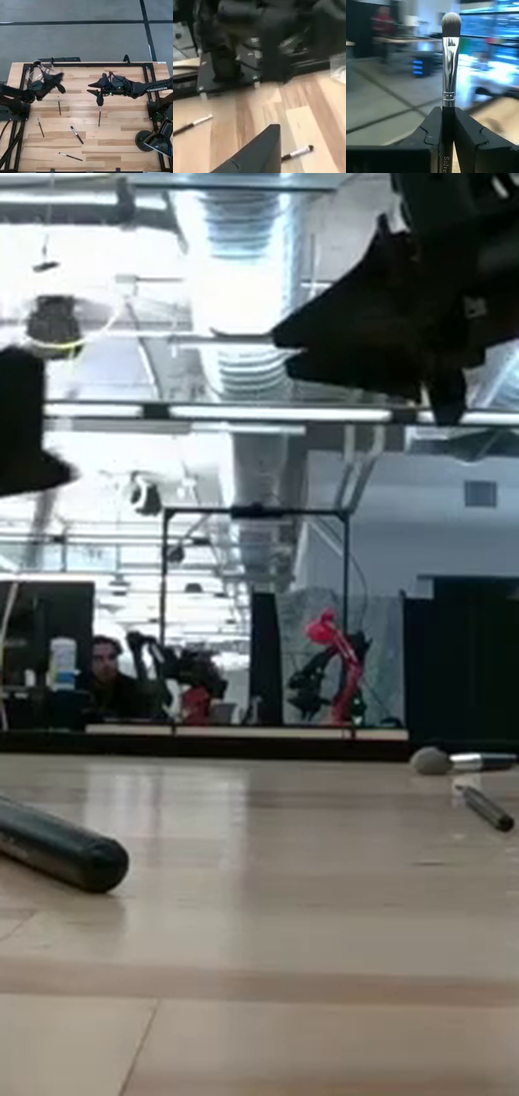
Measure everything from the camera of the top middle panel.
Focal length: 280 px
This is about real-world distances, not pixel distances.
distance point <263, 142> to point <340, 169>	31.0 centimetres
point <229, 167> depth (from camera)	7.2 centimetres
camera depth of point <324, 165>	37.4 centimetres
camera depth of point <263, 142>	8.8 centimetres
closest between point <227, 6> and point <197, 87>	point <227, 6>
